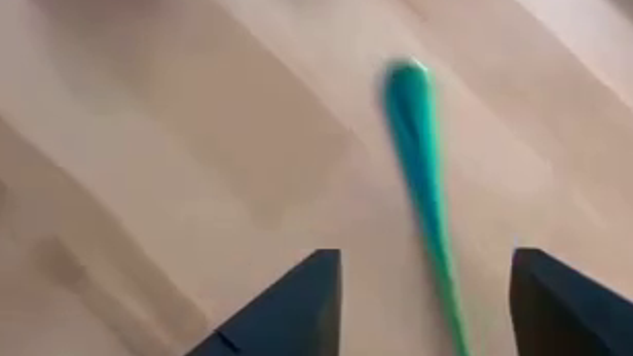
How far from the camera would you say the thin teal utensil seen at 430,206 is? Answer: 219 mm.
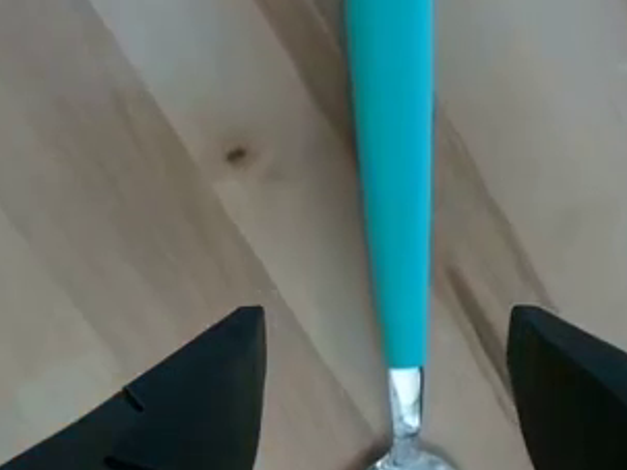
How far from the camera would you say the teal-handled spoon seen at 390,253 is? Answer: 160 mm.
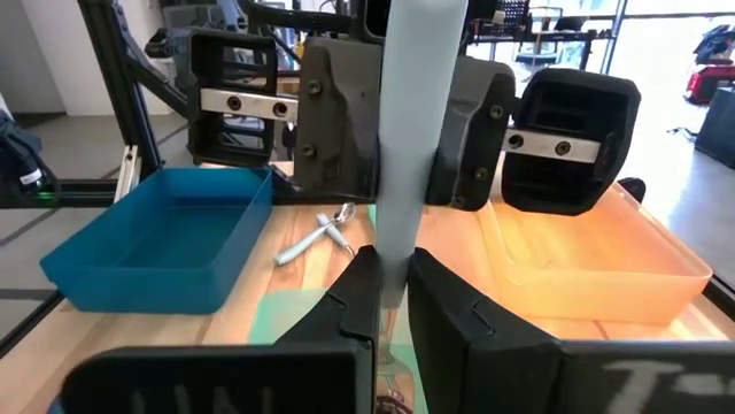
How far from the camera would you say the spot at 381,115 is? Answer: 80 mm.
